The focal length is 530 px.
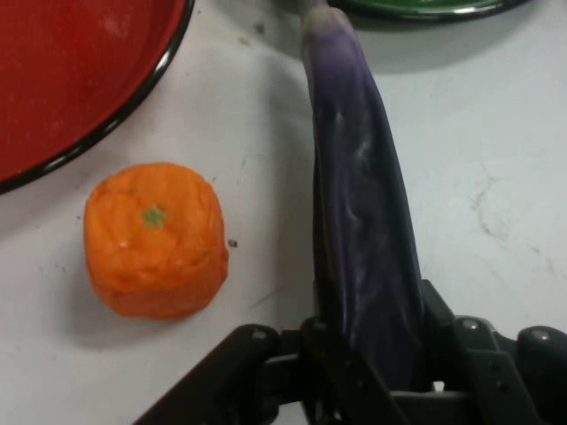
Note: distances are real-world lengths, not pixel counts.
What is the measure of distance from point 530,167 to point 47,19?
0.824ft

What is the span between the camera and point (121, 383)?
22.3 centimetres

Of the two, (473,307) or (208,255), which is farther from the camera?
(473,307)

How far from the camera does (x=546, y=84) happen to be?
27.5 centimetres

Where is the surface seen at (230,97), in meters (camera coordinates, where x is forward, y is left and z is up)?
(0.266, 0.026, 0.057)

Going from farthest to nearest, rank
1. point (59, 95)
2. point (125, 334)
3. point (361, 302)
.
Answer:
point (59, 95)
point (125, 334)
point (361, 302)

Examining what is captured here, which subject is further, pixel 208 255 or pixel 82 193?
pixel 82 193

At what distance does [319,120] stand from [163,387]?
0.417ft

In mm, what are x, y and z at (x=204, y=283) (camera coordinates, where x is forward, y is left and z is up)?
(206, 31, -28)

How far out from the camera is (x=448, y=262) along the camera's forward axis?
24.4 cm

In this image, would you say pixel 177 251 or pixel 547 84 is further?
pixel 547 84

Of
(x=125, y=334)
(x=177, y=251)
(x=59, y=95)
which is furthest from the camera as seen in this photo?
(x=59, y=95)

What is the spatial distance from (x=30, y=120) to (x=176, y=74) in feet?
0.24

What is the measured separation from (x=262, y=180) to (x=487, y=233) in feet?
0.35

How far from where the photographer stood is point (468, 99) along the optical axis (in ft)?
0.89

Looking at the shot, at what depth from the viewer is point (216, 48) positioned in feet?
0.90

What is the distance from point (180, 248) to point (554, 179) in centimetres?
18.1

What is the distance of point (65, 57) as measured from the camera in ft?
0.88

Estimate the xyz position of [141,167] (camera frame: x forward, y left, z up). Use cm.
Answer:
(20.4, 5.4, 1.7)

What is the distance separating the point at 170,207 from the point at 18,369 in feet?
0.32

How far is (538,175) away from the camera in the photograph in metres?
0.26

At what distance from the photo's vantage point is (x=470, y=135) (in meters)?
0.26

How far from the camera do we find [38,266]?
23.7 cm
